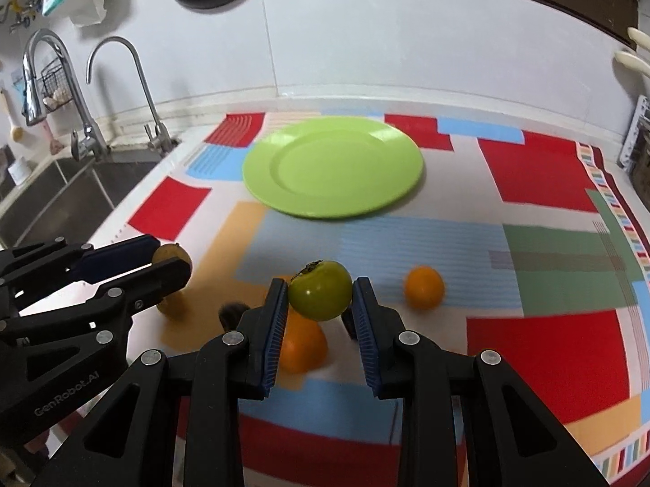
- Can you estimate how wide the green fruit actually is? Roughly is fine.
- 3 cm.
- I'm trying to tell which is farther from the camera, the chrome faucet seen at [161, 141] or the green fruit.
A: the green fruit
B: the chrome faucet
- B: the chrome faucet
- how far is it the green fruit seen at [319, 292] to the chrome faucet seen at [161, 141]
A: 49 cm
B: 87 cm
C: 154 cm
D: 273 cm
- A: 49 cm
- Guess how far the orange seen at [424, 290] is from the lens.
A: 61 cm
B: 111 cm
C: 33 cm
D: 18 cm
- D: 18 cm
